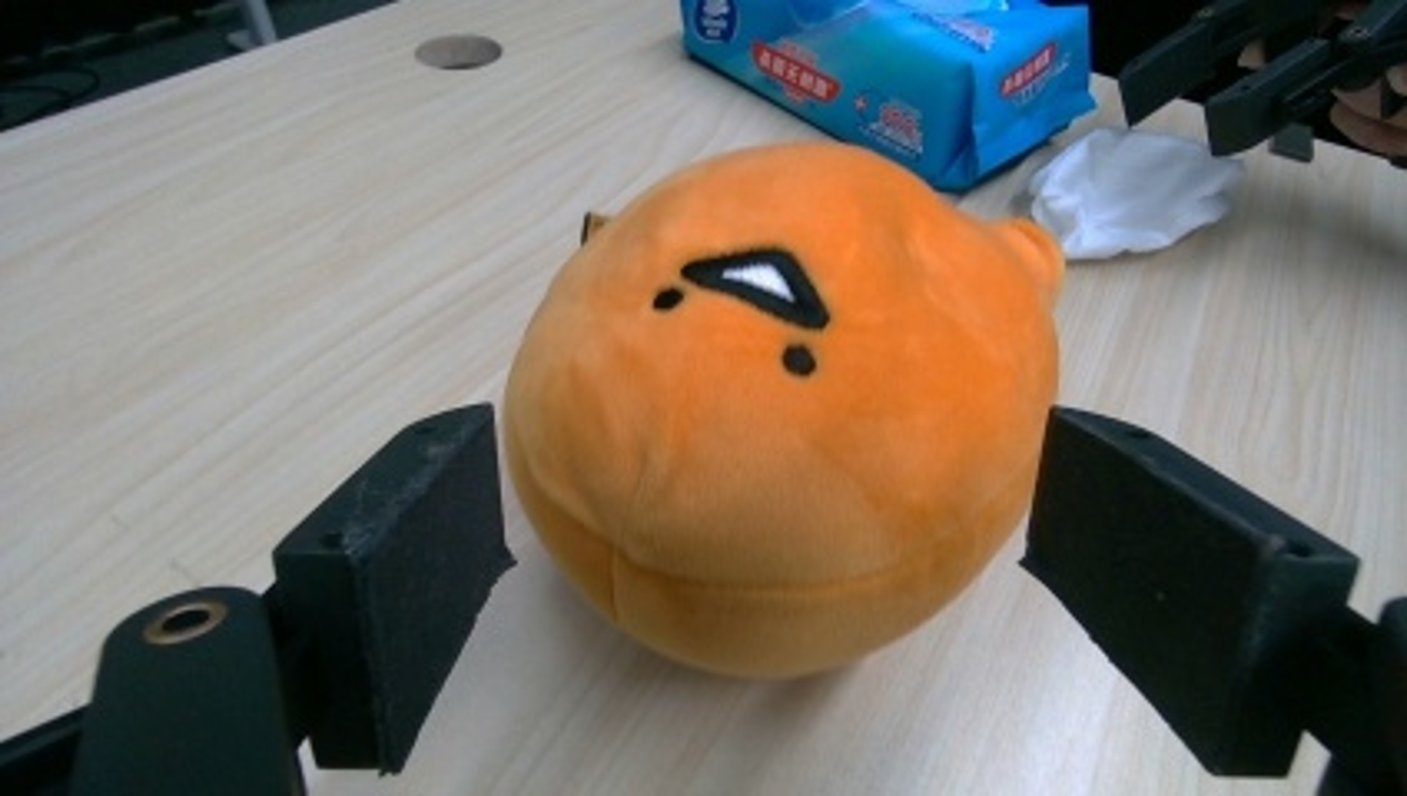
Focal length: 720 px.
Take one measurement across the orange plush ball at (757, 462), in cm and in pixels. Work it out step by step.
Physical span ≈ 10.6 cm
Opposite edges: (674, 659), (886, 162)
Apparent span = √((886 - 674)² + (659 - 162)²) = 540 px
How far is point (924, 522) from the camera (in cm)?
12.7
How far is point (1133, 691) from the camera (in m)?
0.191
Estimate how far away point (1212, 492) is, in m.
0.072
